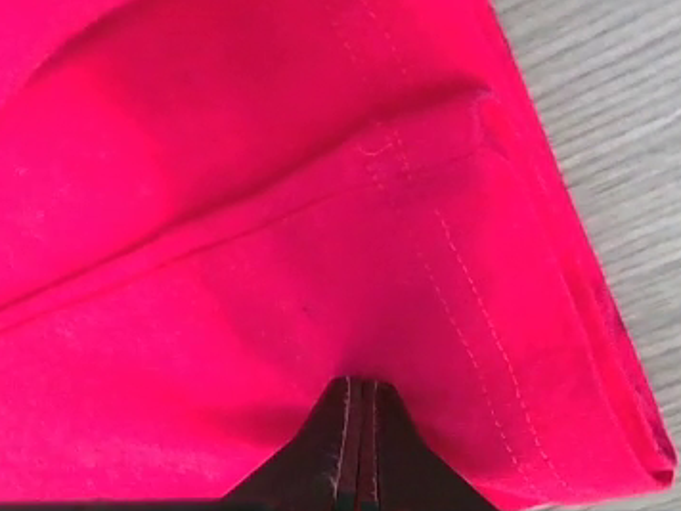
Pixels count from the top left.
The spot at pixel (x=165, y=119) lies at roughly 137 mm from the camera.
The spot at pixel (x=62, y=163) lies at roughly 143 mm from the camera.
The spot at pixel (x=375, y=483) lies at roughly 92 mm from the camera.
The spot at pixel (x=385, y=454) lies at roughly 102 mm from the camera.
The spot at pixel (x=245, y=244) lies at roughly 140 mm from the camera.
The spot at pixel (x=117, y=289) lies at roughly 147 mm from the camera.
